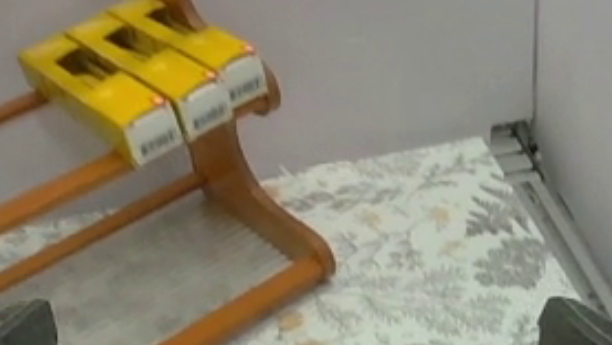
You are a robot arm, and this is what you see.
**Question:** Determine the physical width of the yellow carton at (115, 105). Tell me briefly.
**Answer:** Somewhere near 4.1 centimetres.

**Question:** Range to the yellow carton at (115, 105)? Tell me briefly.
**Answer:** About 54.8 centimetres.

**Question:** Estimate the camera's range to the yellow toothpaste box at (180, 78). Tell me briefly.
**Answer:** Its depth is about 56.2 centimetres.

